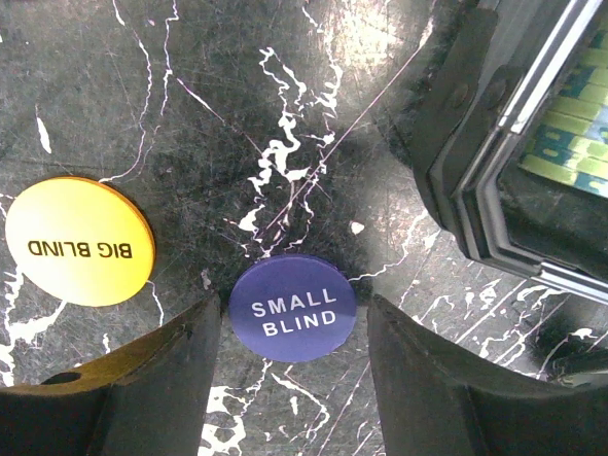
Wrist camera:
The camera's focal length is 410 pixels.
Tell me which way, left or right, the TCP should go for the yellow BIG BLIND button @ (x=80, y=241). Left
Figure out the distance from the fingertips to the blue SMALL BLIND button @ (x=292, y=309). Roughly 3 millimetres
